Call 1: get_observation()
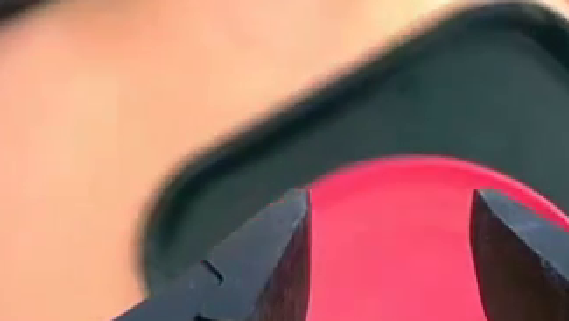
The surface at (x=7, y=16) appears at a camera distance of 59.1 cm.
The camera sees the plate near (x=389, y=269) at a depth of 38.3 cm.
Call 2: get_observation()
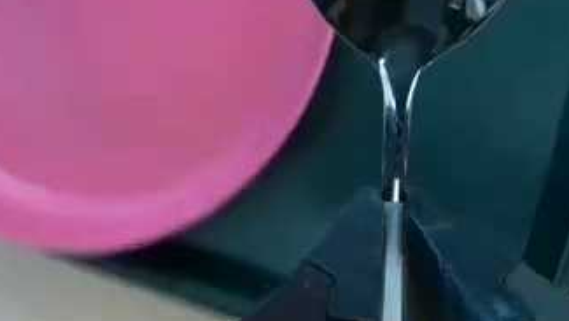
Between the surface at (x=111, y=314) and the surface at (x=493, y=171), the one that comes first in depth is the surface at (x=493, y=171).
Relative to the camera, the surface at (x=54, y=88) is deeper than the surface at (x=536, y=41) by 5.6 cm.
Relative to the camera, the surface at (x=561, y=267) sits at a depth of 25.1 cm.
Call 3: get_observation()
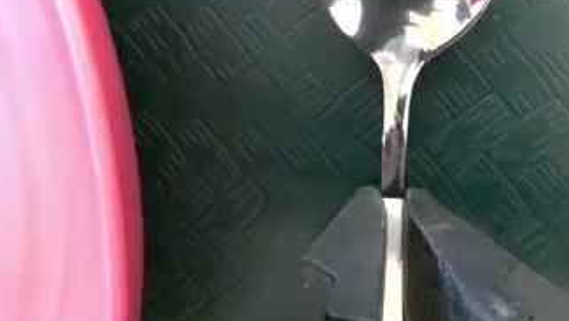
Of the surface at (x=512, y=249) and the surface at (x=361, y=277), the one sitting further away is the surface at (x=512, y=249).
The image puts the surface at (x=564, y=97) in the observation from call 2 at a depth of 25.9 cm.
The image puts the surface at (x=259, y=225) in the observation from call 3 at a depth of 12.8 cm.
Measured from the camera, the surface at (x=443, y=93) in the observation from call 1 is 43.3 cm away.
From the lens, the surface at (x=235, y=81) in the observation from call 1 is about 49.5 cm away.
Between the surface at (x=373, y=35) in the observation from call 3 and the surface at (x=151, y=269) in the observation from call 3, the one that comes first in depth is the surface at (x=373, y=35) in the observation from call 3.
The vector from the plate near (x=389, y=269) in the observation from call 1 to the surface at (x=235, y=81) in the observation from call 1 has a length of 21.4 cm.
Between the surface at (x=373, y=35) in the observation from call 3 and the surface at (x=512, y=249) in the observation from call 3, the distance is 5.3 cm.
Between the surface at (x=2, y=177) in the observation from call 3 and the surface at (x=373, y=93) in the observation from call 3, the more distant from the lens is the surface at (x=2, y=177) in the observation from call 3.
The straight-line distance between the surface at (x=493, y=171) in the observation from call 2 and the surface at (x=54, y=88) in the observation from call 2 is 23.3 cm.
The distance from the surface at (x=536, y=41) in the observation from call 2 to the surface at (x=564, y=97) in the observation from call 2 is 3.1 cm.
